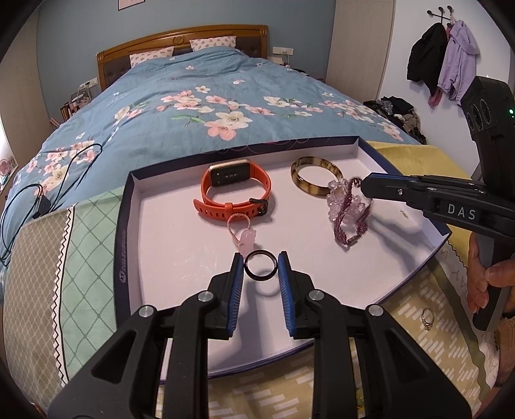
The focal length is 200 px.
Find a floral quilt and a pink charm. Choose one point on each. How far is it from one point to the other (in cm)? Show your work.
Floral quilt: at (117, 130), depth ≈ 43.2 cm
Pink charm: at (245, 246), depth ≈ 15.1 cm
Gap across the image ≈ 47.7 cm
Depth gap = 43.2 − 15.1 = 28.1 cm
Total distance = √(gap across the image² + depth gap²) = √(47.7² + 28.1²) = 55.4 cm
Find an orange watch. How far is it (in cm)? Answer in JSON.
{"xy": [237, 170], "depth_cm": 19.1}
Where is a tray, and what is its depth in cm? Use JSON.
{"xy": [169, 250], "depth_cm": 14.8}
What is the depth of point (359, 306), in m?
0.124
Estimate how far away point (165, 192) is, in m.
0.191
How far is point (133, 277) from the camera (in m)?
0.121
